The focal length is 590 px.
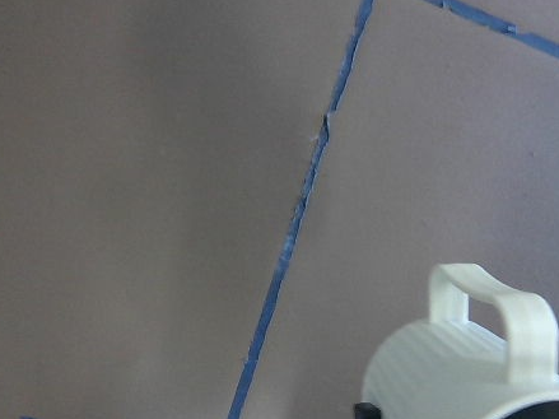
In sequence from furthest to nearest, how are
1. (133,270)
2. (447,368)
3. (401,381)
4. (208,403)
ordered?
(208,403), (133,270), (401,381), (447,368)

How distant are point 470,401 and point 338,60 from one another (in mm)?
302

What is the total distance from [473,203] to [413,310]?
10.4 centimetres

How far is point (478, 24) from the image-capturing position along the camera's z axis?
468 mm

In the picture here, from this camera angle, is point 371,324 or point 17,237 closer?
point 17,237

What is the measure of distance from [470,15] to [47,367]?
0.421 meters

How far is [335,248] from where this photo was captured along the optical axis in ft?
1.567

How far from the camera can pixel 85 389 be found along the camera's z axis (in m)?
0.454

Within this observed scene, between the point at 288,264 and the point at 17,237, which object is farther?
the point at 288,264

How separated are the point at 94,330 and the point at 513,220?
357mm

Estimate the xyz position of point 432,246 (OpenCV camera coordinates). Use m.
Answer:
(0.129, 0.031, 0.496)

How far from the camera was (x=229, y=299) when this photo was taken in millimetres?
466

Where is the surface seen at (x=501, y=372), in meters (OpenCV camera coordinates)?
(0.082, 0.061, 0.216)

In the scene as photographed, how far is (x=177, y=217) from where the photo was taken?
1.461 feet

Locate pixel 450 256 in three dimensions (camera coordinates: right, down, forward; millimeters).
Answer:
(146, 40, 502)

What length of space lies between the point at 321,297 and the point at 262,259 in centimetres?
6.0

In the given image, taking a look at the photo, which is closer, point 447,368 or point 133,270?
point 447,368

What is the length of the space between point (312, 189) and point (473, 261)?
160mm

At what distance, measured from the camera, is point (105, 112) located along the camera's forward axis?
421mm

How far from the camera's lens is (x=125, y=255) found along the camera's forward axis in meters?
0.442

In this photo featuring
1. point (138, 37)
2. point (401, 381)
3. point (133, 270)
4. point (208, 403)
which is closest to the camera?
point (401, 381)

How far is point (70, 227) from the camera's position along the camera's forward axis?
0.430m

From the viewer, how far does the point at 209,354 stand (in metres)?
0.471
